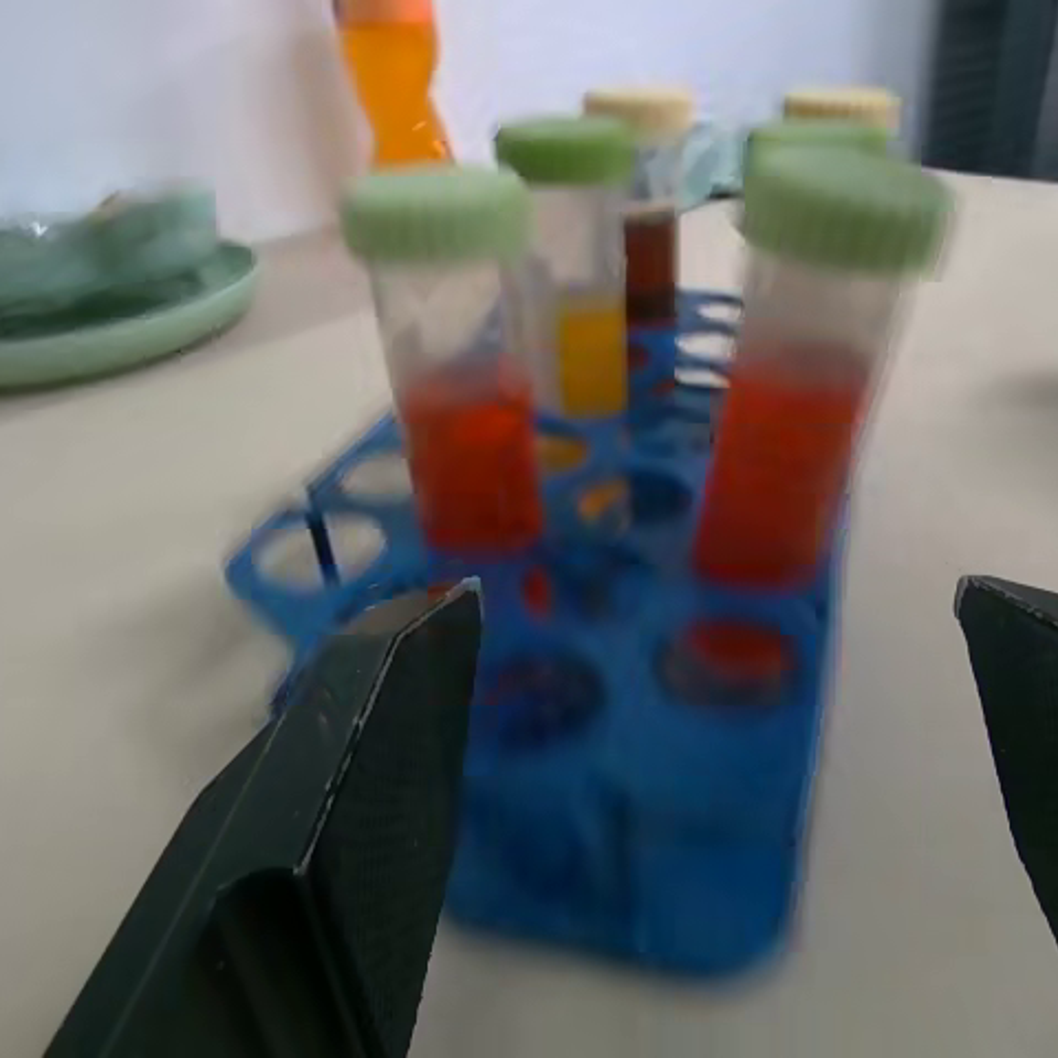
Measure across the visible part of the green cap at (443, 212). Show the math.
Physical size ≈ 3.5 cm
Endpoints: (342, 212), (527, 212)
Size in the image = 527 - 342 = 185 px
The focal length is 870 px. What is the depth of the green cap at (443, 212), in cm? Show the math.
Depth = focal length * physical size / size in the image = 870 * 3.5 / 185 = 16.5 cm
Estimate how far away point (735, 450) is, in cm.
17.2
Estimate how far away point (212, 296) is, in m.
0.419
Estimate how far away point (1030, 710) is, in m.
0.085
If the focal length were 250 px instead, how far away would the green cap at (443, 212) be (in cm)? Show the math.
Depth = focal length * physical size / size in the image = 250 * 3.5 / 185 = 4.7 cm
